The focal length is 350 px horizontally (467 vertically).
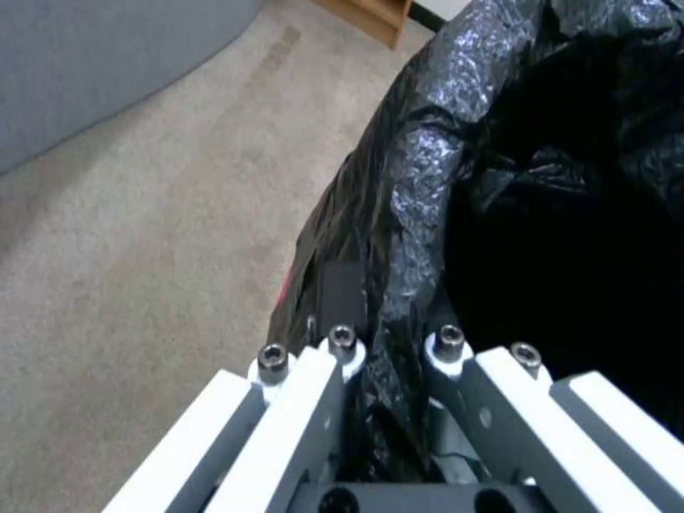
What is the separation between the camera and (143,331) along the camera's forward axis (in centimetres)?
43.0

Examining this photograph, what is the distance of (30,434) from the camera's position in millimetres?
341

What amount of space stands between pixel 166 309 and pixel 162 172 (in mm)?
203

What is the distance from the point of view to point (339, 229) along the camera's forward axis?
0.493 ft

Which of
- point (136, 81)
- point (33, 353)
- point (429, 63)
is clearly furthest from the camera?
point (136, 81)

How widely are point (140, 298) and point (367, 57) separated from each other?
2.827 ft

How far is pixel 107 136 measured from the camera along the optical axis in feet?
1.85

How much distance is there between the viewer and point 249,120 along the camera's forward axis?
713 millimetres

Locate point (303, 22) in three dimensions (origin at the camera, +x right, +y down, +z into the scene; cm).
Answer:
(-11.4, -51.9, 103.2)

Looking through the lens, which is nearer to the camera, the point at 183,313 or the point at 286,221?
the point at 183,313

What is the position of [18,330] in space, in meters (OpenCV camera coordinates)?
(-0.358, 0.063, 0.382)

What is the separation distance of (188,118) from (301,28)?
0.50m

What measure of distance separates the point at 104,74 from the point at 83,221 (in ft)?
0.61

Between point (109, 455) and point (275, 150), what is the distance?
0.47m

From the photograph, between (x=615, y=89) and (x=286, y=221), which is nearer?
(x=615, y=89)

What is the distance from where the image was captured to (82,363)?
38.8 cm

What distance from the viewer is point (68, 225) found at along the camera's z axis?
1.523 feet

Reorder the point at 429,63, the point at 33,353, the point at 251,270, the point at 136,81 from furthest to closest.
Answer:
the point at 136,81
the point at 251,270
the point at 33,353
the point at 429,63

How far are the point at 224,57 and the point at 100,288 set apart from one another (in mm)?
520

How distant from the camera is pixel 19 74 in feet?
1.40

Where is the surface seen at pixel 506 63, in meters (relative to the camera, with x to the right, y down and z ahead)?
(0.065, -0.056, 0.136)

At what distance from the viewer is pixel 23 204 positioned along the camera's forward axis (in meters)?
0.45

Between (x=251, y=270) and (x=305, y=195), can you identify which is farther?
(x=305, y=195)
